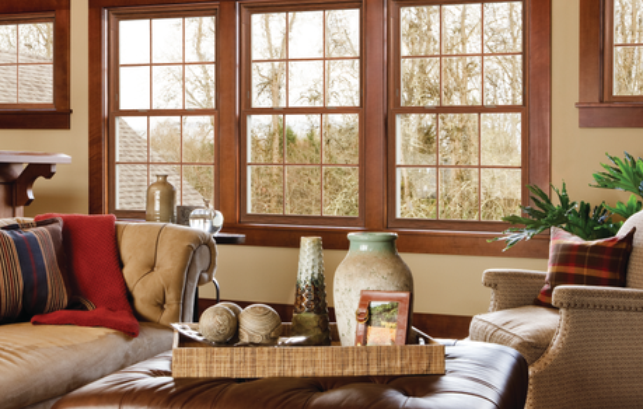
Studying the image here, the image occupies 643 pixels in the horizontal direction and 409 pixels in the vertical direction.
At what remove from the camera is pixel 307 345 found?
2476mm

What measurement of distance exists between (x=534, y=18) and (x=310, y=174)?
1.73m

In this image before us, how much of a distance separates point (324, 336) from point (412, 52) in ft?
10.7

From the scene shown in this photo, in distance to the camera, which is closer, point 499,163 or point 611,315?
point 611,315

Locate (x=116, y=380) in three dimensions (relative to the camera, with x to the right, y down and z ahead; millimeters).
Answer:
(-554, 476, 2270)

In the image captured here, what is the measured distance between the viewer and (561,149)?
16.7 ft

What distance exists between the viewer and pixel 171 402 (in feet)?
6.86

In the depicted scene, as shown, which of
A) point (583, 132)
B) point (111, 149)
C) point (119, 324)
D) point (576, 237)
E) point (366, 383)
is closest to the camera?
point (366, 383)

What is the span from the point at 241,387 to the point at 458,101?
141 inches

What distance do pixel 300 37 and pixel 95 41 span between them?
4.88 ft

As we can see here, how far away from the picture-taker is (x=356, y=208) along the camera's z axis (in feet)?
18.3

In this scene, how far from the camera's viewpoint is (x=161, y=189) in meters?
4.97

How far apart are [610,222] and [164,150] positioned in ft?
9.94

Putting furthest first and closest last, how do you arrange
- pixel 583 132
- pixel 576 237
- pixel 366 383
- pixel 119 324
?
pixel 583 132, pixel 576 237, pixel 119 324, pixel 366 383

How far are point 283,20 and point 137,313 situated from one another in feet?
9.00

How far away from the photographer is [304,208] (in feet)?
18.7

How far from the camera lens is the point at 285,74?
5677 millimetres

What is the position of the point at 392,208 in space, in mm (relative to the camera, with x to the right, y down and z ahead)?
(460, 22, 5468)

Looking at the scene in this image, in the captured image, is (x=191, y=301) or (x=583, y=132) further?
(x=583, y=132)

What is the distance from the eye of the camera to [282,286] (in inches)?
223

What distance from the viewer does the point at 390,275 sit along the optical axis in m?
2.39

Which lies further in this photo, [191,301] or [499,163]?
[499,163]

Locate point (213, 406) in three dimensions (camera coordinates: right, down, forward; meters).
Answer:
(-0.26, 0.49, 2.06)
